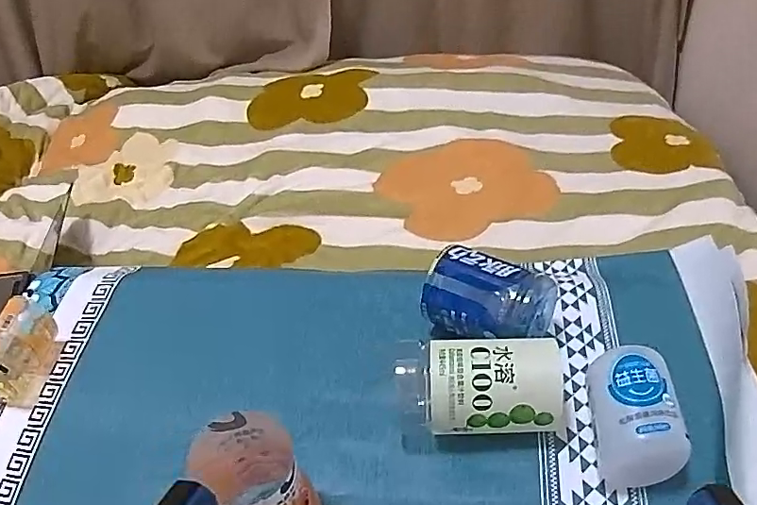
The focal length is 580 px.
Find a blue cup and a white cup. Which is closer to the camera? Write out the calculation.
Blue cup: at (488, 290), depth ≈ 40.7 cm
White cup: at (639, 417), depth ≈ 33.0 cm
Comparison: 33.0 < 40.7
Closer to the camera: white cup
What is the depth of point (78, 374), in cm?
43.0
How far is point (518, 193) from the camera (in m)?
0.894
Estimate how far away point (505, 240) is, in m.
0.823
